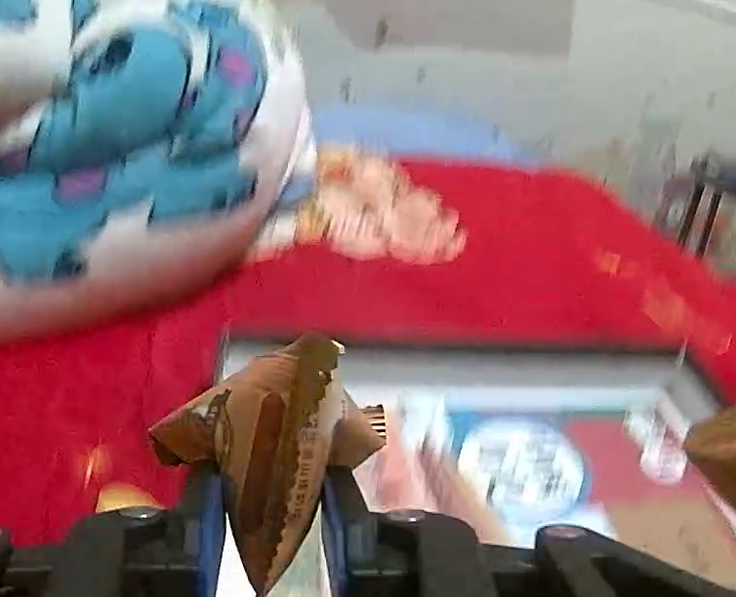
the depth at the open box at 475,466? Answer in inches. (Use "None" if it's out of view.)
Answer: Around 15.6 inches.
